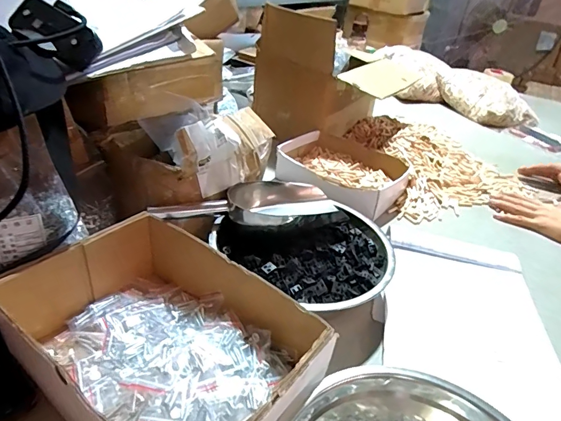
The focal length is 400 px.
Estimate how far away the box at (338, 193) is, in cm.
82.3
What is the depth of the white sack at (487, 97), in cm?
136.0
